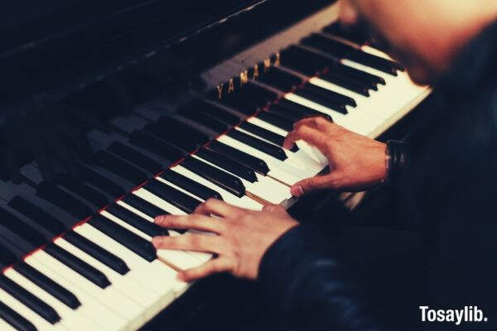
Operator: Compute the depth of the white piano key at <138, 265> in camera coordinates.
A. 0.524 meters
B. 1.754 meters
C. 0.286 meters
D. 0.959 meters
Robot: D
Operator: Tell me the distance between the camera and point <35, 202>.
A. 0.982 meters
B. 0.351 meters
C. 0.587 meters
D. 1.643 meters
Robot: A
Operator: Camera-to-point <269, 227> range?
A. 0.969 meters
B. 3.975 meters
C. 2.483 meters
D. 1.551 meters
Robot: A
Operator: For my depth test, please say which of point <494, 205> and point <108, 115> is the farther object.
A. point <108, 115>
B. point <494, 205>
Robot: A
Operator: How far do you reckon point <108, 115> is from the white piano key at <138, 265>?
A. 0.107 meters
B. 0.064 meters
C. 0.181 meters
Robot: C
Operator: Measure how far point <269, 227> and point <494, 205> are from each other.
A. 0.286 meters
B. 0.197 meters
Robot: A
